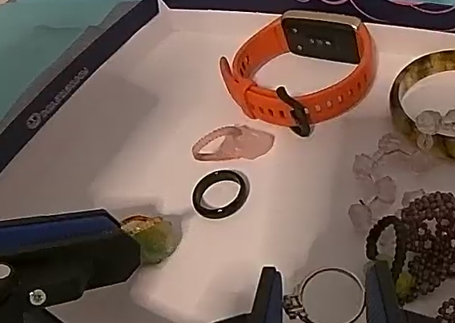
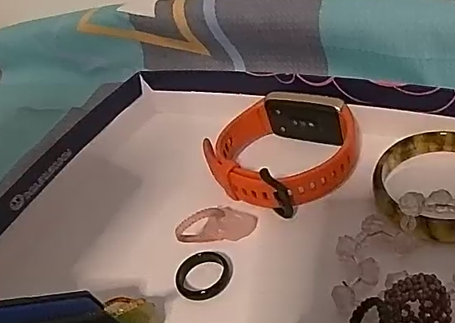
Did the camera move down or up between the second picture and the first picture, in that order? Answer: down
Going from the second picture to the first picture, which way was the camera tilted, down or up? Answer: down
